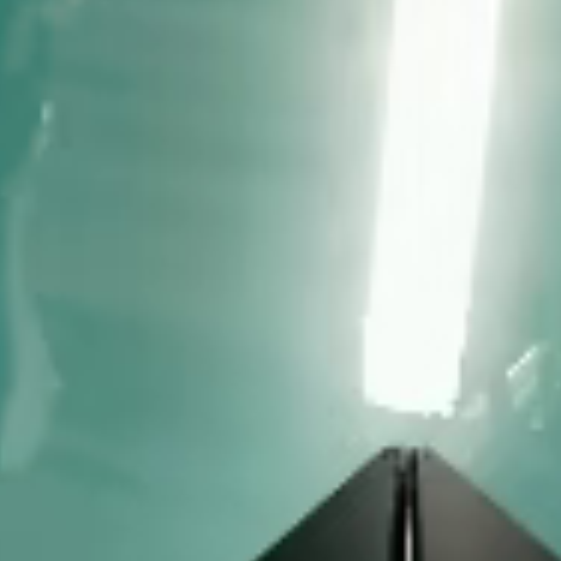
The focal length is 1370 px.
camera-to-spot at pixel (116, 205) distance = 34.9 cm
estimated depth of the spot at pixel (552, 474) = 31.6 cm
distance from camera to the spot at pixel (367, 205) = 32.0 cm
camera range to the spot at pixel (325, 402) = 33.7 cm
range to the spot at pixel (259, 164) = 32.9 cm
